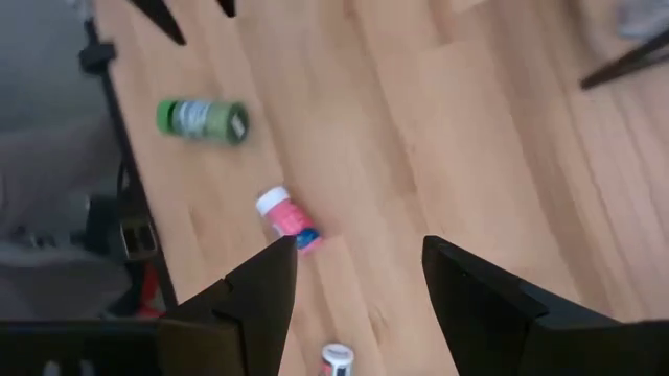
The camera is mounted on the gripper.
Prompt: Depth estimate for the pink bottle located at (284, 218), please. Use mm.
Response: 361 mm

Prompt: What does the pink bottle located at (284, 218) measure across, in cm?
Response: 3.6 cm

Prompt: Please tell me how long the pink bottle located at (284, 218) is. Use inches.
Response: 3.1 in

